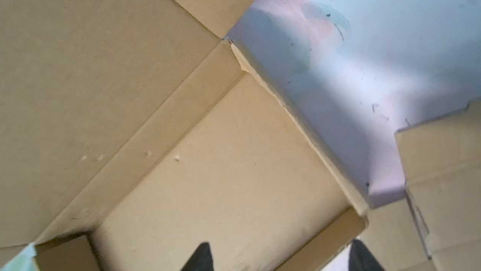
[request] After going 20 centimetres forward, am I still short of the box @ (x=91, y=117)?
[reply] no
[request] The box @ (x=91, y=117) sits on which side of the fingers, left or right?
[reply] left
